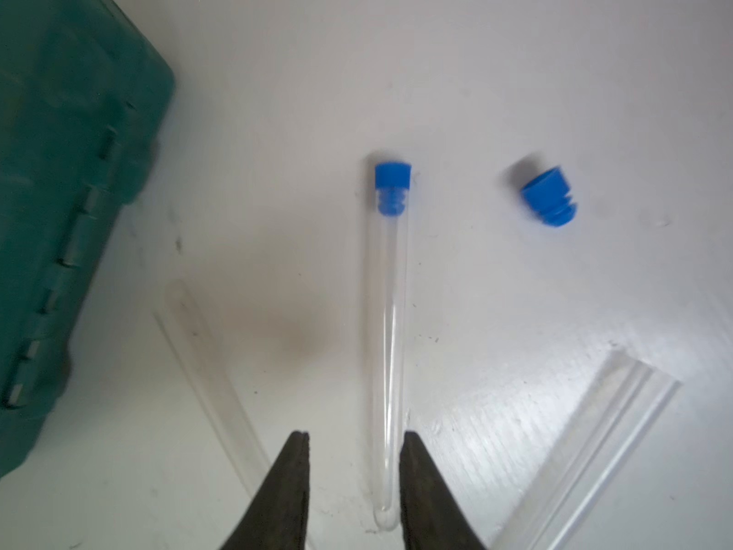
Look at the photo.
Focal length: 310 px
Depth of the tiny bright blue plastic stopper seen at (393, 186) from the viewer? 0.134 metres
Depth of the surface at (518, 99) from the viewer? 0.138 metres
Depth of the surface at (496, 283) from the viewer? 0.143 metres
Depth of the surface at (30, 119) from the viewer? 0.107 metres
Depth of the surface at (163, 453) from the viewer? 0.166 metres
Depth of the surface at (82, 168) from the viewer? 0.124 metres
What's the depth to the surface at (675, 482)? 0.140 metres
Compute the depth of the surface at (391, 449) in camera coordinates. 0.153 metres
